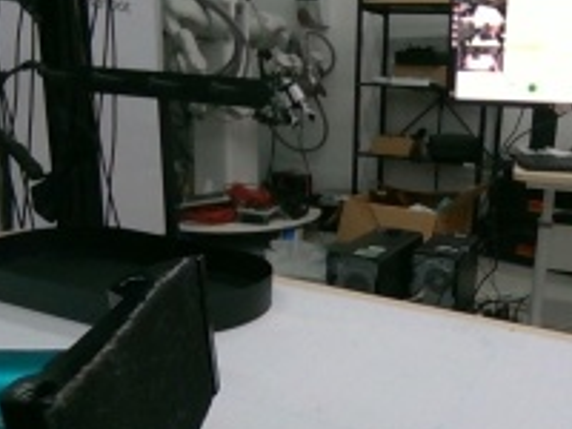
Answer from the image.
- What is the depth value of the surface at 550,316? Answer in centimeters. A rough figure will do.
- 228 centimeters, roughly.
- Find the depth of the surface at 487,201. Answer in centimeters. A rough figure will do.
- Around 289 centimeters.
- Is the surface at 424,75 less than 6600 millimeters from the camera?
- yep
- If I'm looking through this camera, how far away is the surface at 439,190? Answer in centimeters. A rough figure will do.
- 329 centimeters or so.
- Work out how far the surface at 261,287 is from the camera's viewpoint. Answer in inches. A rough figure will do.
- Somewhere near 20 inches.
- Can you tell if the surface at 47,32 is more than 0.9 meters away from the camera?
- yep
